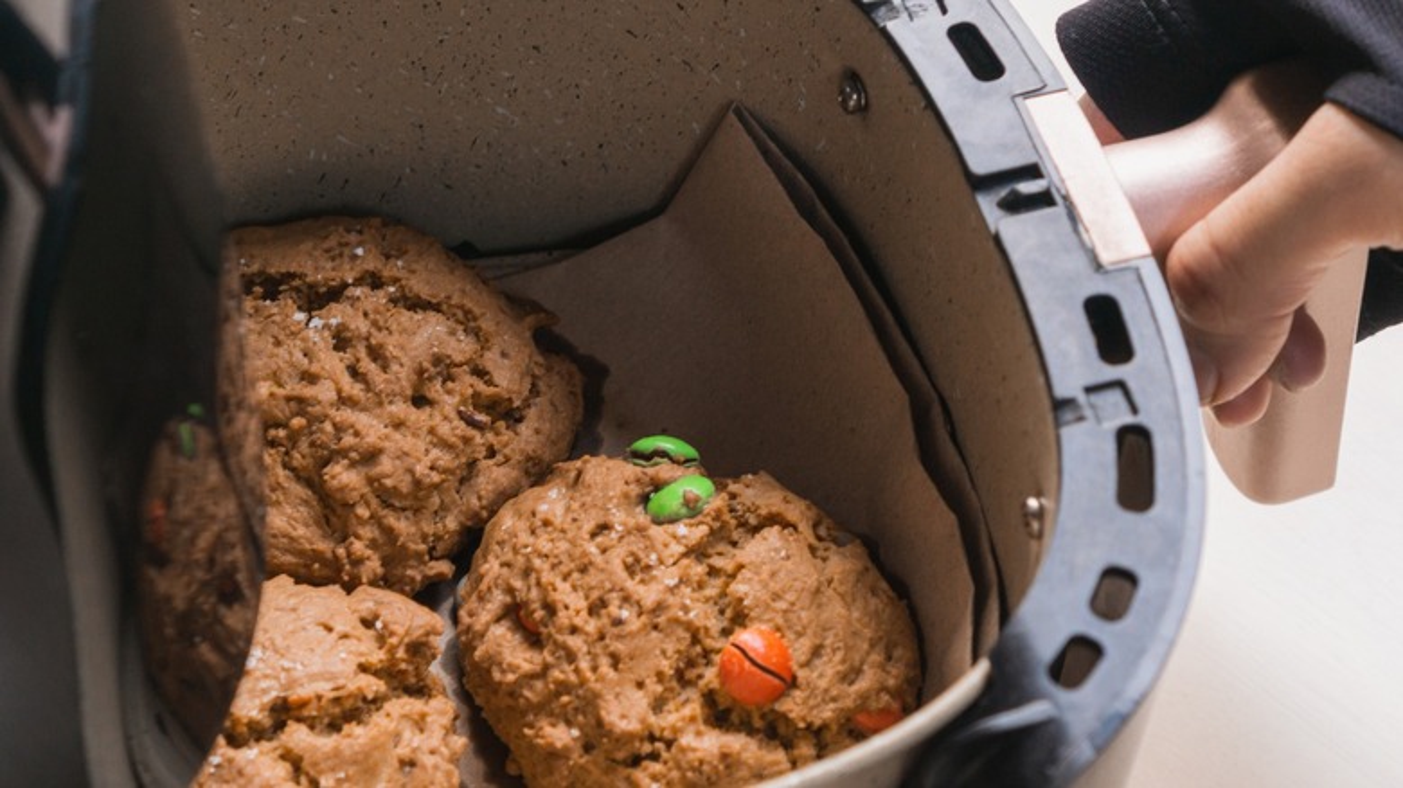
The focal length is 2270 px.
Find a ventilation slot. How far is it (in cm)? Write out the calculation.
Position in the image: (1134, 468)
Edge pixels: (1132, 425), (1135, 510)
Span in pixels = √((1135 − 1132)² + (510 − 425)²) = 85 px
Real span ≈ 1.3 cm
Depth = focal length × real span ÷ span in pixels = 2270 × 1.3 ÷ 85 = 34.7 cm
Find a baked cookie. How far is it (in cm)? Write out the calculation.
Position in the image: (389, 398)
Edge pixels: (331, 218), (443, 578)
Span in pixels = √((443 − 331)² + (578 − 218)²) = 377 px
Real span ≈ 7.6 cm
Depth = focal length × real span ÷ span in pixels = 2270 × 7.6 ÷ 377 = 45.8 cm
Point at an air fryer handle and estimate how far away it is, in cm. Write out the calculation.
Position in the image: (1335, 301)
Edge pixels: (1213, 107), (1306, 492)
Span in pixels = √((1306 − 1213)² + (492 − 107)²) = 396 px
Real span ≈ 7.4 cm
Depth = focal length × real span ÷ span in pixels = 2270 × 7.4 ÷ 396 = 42.4 cm
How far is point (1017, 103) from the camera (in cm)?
39.0
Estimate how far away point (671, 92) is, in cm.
47.1
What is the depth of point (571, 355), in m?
0.50
